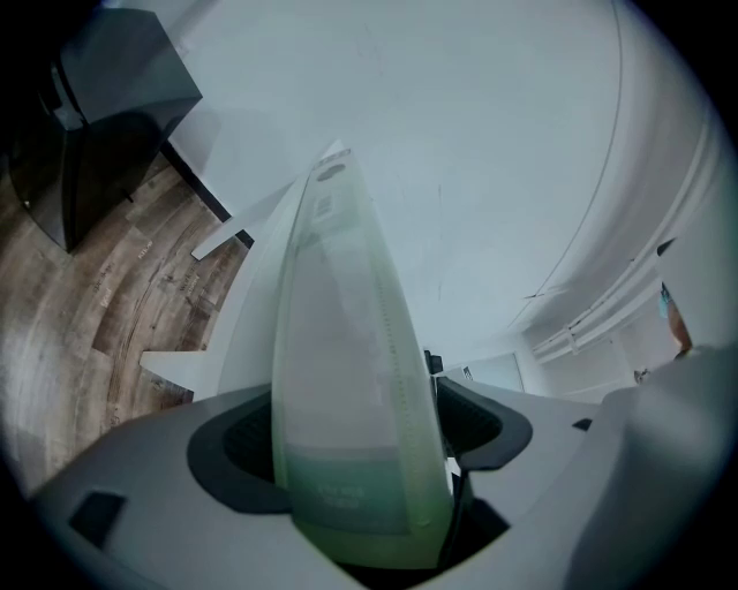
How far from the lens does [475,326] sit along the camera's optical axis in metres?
1.635

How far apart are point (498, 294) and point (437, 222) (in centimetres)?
91.1

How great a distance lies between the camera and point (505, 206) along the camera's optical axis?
0.680 meters

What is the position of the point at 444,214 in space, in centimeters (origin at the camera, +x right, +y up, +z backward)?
(36.0, 38.0, -74.7)

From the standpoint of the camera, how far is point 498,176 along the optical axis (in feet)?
1.884

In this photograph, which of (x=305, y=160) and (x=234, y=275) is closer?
(x=305, y=160)

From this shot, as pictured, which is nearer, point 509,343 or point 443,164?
point 443,164

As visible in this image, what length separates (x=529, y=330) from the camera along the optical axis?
1.788 m

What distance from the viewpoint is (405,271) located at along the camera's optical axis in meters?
1.037

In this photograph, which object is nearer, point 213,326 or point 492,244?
point 213,326

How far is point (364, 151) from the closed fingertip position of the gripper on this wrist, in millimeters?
733

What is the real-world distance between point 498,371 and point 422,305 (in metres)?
1.607

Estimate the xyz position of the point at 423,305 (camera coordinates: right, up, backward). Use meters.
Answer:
(0.432, -0.088, -1.326)

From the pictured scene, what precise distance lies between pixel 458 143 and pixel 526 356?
248.4 cm

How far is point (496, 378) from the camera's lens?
1800mm

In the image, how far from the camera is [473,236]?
2.732ft

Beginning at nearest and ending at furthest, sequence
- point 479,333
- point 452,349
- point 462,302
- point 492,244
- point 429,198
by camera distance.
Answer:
point 429,198
point 492,244
point 462,302
point 479,333
point 452,349

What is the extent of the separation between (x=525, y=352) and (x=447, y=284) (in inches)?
70.55

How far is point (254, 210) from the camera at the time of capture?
1.483 feet

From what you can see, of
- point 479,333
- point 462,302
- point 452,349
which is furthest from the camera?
point 452,349

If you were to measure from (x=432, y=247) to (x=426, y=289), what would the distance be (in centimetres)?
36.3

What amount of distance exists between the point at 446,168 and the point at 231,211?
3.293ft

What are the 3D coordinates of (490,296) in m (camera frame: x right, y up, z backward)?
(0.991, -0.016, -1.248)

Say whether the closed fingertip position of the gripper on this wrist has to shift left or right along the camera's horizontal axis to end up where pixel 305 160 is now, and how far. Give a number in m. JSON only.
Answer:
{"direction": "left", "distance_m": 0.253}

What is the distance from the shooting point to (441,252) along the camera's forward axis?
0.926 m

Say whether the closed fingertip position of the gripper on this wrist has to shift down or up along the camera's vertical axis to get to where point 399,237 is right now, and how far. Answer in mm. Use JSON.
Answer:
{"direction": "up", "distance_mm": 343}

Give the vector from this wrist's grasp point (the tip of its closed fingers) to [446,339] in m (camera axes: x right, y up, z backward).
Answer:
(0.883, -0.456, -1.745)
